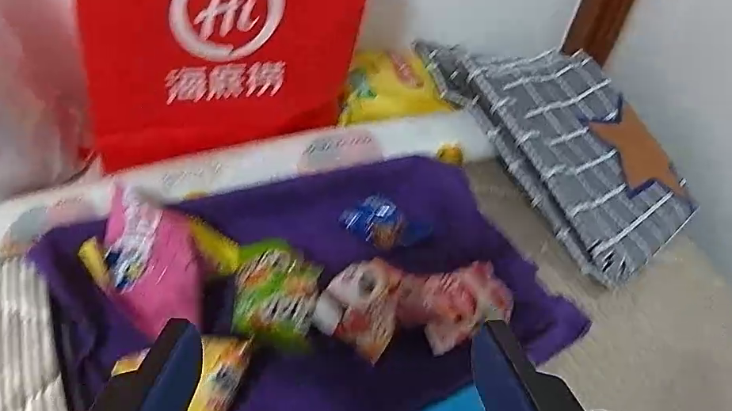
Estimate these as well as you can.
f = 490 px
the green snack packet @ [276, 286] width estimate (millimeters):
50
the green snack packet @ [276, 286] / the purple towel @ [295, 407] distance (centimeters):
7.7
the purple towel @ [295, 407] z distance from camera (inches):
11.1
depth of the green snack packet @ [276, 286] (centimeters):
28.6
